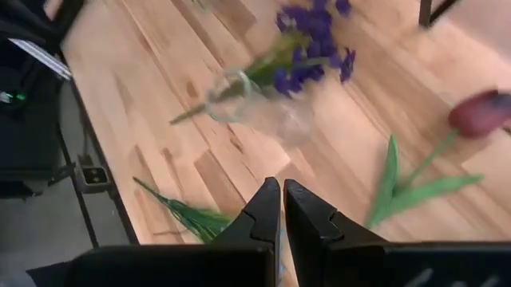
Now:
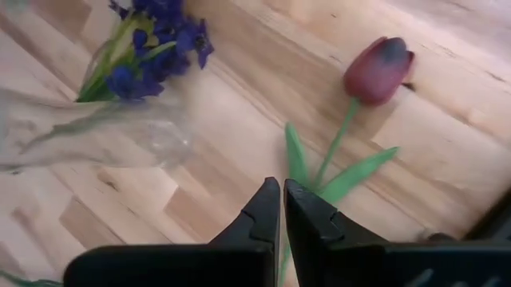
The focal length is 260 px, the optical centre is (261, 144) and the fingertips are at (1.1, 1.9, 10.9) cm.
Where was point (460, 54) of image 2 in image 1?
out of view
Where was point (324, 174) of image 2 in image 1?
[413, 181]
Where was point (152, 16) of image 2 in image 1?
[309, 35]
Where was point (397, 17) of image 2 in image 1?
out of view
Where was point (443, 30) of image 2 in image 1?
out of view
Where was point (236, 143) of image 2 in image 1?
[346, 141]
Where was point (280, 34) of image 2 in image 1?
[403, 68]
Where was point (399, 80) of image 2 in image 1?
[500, 123]
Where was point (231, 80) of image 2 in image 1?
[353, 93]
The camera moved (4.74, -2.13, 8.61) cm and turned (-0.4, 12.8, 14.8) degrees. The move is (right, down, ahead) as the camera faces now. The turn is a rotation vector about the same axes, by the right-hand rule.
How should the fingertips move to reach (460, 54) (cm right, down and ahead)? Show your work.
Same point in image 1: out of view, so can't triangulate
Estimated depth ≈ 18.0 cm
Right of the camera ≈ 14.0 cm
Down from the camera ≈ -6.3 cm
From the fingertips = (right, down, depth) - fingertips = (14.0, -6.3, 18.0) - (1.1, 1.9, 10.9) = (12.9, -8.2, 7.1) cm
If I closed now, would that point be between the fingertips? no
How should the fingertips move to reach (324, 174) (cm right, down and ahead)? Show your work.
Same point in image 1: (413, 181)
Lens distortion: small
Without the rotation = (413, 181) rotated by (0.4, -12.8, -14.8) degrees = (347, 147)
Disparity in y = 147 - 174 = -27 px
Pixels from centre = 147 - 144 = 3 px
Depth = (focal length × move down - pixels from centre × move ahead) / disparity = (260 × (-2.13) - 3 × 8.61) / (-27) = (-553.8 - 25.83) / (-27) = -579.63 / (-27) = 21.5 cm
Right of the camera = (x - centre x) × depth / focal length = (324 - 261) × 21.5 / 260 = 5.2 cm
Down from the camera = (y - centre y) × depth / focal length = (174 - 144) × 21.5 / 260 = 2.5 cm
From the fingertips = (right, down, depth) - fingertips = (5.2, 2.5, 21.5) - (1.1, 1.9, 10.9) = (4.1, 0.6, 10.6) cm
If I closed now, would that point be between the fingertips? no
